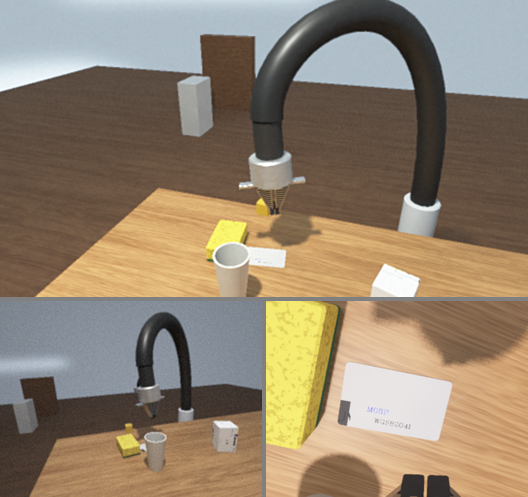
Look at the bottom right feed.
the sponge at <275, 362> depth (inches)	6
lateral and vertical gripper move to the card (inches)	left: 1, up: 0
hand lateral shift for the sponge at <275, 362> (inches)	left: 4
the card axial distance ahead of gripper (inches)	4
